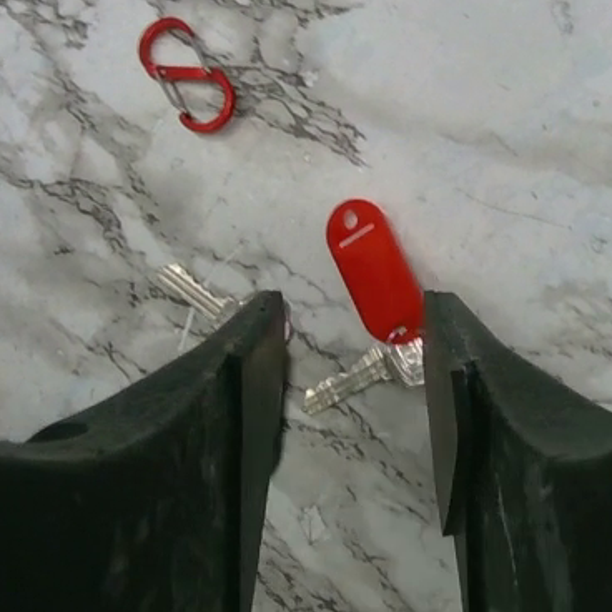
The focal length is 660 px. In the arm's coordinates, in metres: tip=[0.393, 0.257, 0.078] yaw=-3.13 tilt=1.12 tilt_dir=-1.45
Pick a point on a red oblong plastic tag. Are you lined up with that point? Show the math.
Red oblong plastic tag: pixel (373, 270)
Spot straight below the gripper: (396, 321)
Error right in the picture ≈ -0.007 m
Error up in the picture ≈ 0.016 m
Picture right, in the arm's axes = (cos(yaw), sin(yaw)) = (cos(-3.13), sin(-3.13)) = (-1.000, -0.012)
Picture up, in the arm's axes = (-sin(yaw), cos(yaw)) = (0.012, -1.000)
Move = error right × picture right + error up × picture up = -0.007 × (-1.000, -0.012) + 0.016 × (0.012, -1.000) = (0.007, -0.016) m
New position = tip + move = (0.393, 0.257) + (0.007, -0.016) = (0.400, 0.241) m
Distance to move = √(0.007² + (-0.016)²) = 0.017 m
Lined up (within 0.02 m)? 0.017 < 0.02, so yes
